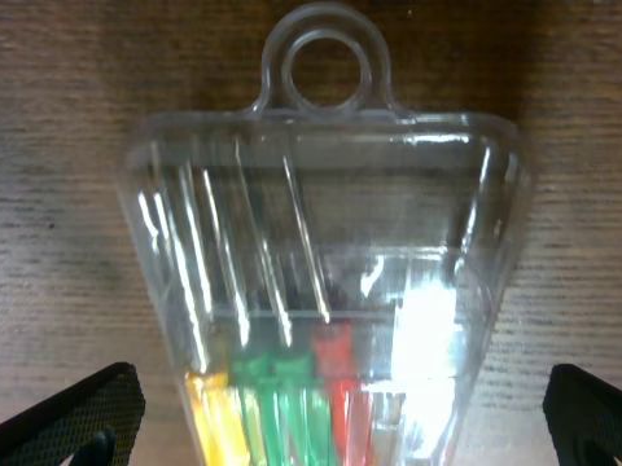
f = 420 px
shift to point the fingers at the container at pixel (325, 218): Left: 0.3 centimeters, then up: 3.4 centimeters
